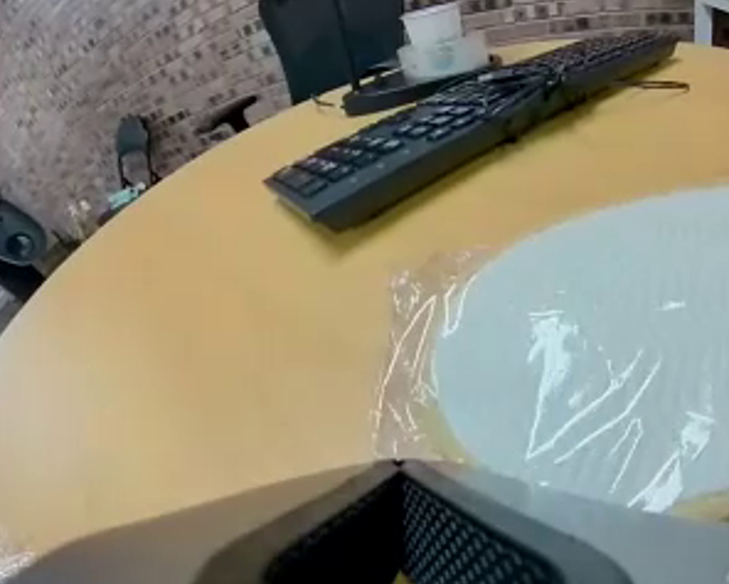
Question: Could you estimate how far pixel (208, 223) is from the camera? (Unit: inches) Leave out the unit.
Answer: 13

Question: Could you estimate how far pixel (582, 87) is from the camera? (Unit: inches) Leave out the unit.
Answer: 10

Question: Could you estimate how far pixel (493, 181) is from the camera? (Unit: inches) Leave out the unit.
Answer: 9

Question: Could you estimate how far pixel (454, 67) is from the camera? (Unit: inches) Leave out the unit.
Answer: 15

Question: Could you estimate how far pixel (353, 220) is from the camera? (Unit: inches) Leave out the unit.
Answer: 9

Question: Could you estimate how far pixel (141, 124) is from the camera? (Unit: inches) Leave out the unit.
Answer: 73

